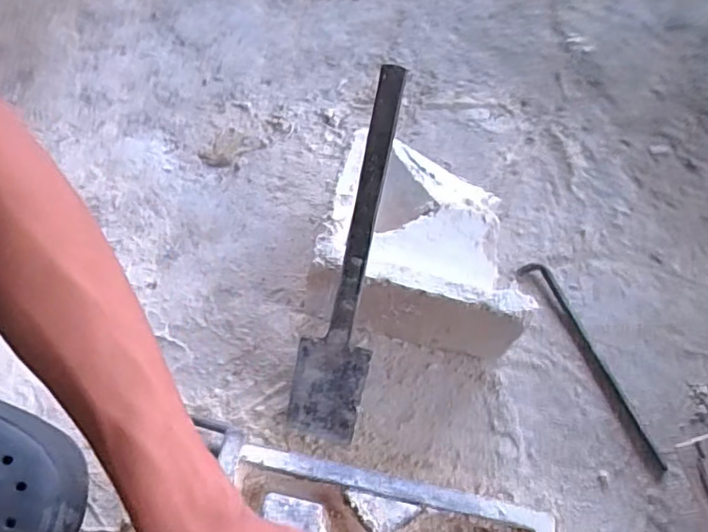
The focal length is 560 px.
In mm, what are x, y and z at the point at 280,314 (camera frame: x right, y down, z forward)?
(-73, 48, 560)

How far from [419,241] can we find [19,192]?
333mm

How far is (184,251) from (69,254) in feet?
0.966

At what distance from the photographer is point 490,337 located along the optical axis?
51.3 centimetres

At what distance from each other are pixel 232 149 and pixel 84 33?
277 millimetres

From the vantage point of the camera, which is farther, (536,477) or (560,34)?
(560,34)

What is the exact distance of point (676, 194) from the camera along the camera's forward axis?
0.693 m

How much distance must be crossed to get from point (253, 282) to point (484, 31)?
513mm

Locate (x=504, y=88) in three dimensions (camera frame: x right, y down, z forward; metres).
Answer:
(0.206, -0.242, 0.767)

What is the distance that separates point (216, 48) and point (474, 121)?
35.6 cm

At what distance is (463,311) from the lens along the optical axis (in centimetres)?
48.8

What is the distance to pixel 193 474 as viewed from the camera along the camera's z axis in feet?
0.983

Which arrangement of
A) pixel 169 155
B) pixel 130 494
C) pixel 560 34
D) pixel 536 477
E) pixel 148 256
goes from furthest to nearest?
pixel 560 34 > pixel 169 155 > pixel 148 256 > pixel 536 477 > pixel 130 494

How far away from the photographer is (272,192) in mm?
632

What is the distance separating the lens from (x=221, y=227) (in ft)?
1.966

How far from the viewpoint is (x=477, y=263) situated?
1.781 feet

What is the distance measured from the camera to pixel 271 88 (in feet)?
2.373

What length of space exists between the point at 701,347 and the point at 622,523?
207mm

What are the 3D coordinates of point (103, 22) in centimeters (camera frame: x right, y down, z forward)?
(-33.7, -32.6, 75.3)

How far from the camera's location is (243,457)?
0.374 meters

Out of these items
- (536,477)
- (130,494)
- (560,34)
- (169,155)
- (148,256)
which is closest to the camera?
(130,494)

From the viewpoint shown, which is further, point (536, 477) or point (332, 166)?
point (332, 166)

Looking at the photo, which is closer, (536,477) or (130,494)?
(130,494)
